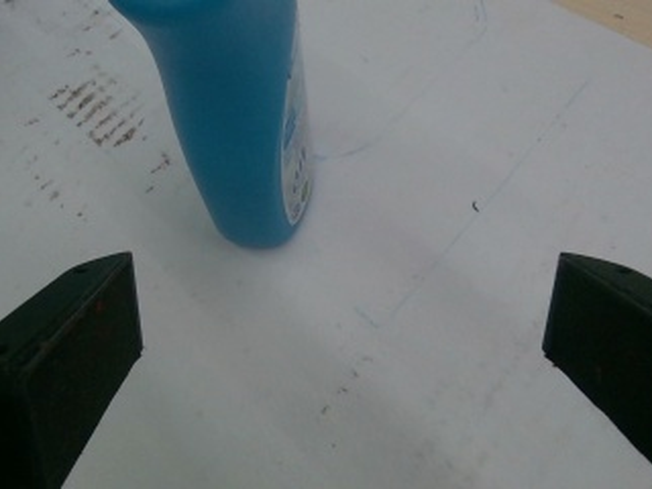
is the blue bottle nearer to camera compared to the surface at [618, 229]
Yes
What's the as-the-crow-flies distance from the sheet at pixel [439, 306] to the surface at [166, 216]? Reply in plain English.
The Euclidean distance from the sheet at pixel [439, 306] to the surface at [166, 216] measures 15 centimeters.
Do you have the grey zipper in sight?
No
